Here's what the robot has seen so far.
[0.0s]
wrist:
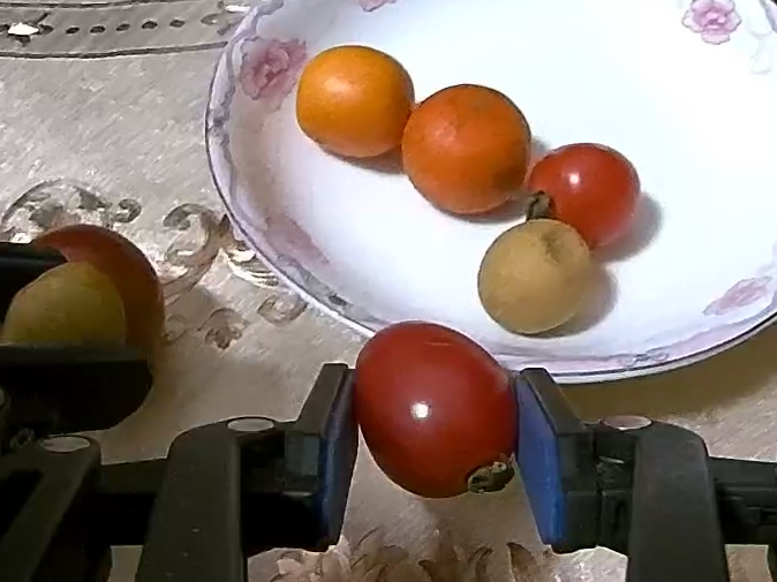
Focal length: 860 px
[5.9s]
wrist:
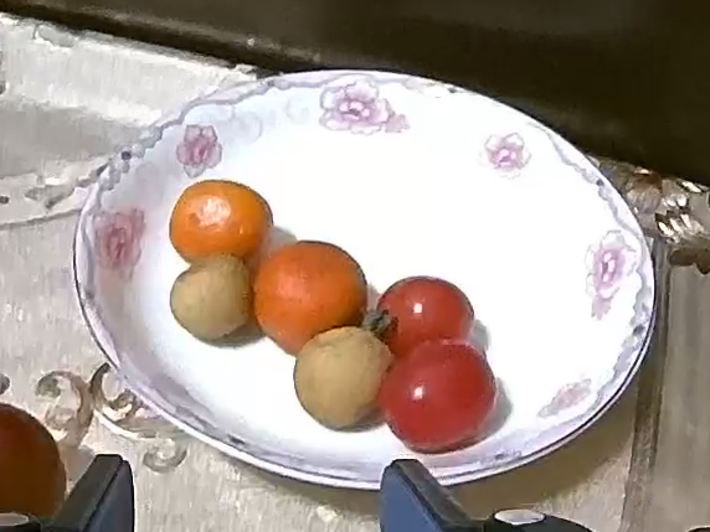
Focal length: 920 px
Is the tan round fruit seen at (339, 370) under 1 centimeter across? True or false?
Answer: False.
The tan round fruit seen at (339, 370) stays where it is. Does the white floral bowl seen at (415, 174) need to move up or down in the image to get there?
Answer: Down.
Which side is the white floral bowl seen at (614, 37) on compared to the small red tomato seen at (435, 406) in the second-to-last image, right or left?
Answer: Right.
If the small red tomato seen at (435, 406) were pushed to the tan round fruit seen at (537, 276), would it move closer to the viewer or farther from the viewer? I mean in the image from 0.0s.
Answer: Farther.
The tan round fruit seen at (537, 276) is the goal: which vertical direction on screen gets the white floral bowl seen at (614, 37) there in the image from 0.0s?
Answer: Down.
